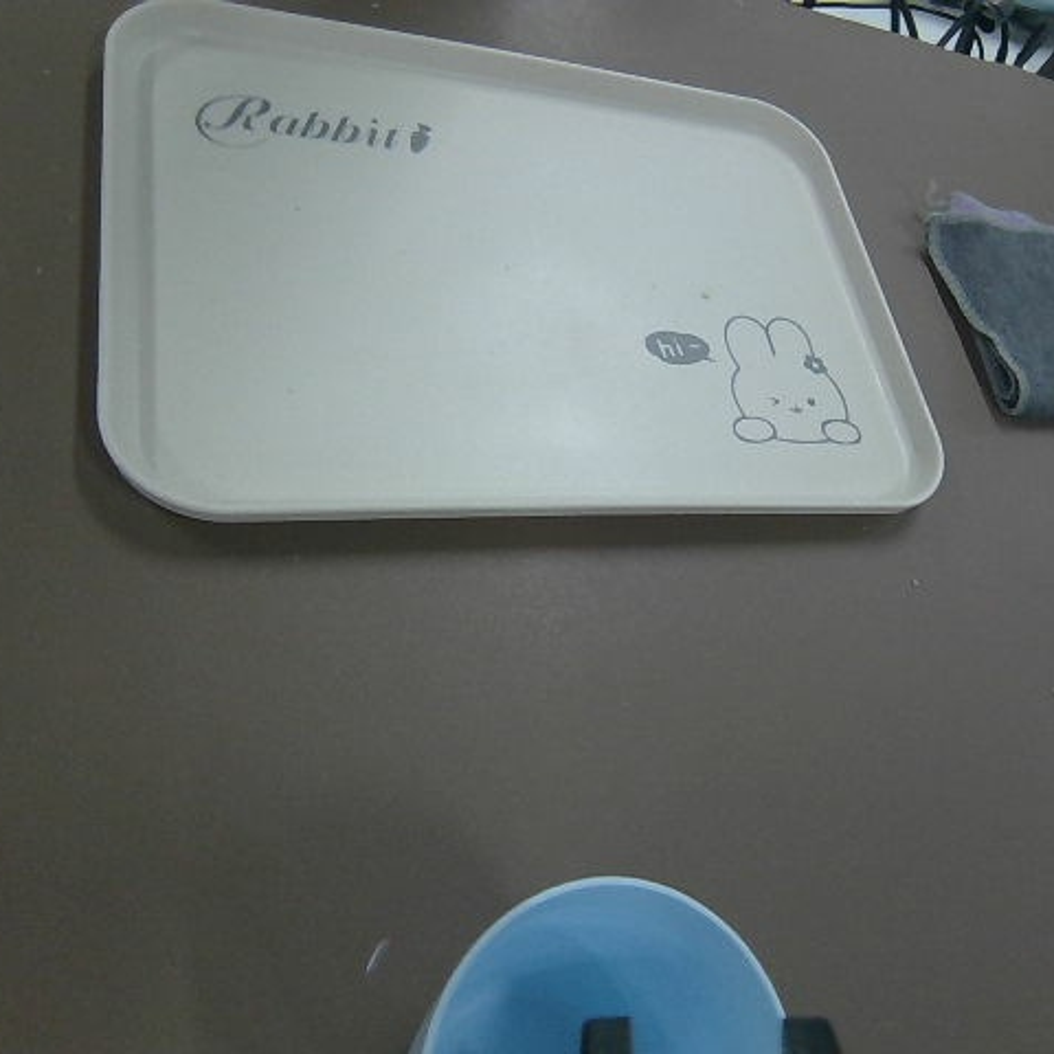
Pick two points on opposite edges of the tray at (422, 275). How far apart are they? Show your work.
Actual size ≈ 31.1 cm
Opposite edges: (102, 260), (868, 260)
Apparent size = 868 - 102 = 766 px
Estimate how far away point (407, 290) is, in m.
0.37
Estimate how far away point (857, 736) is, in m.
0.35
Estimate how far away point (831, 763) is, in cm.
34.1
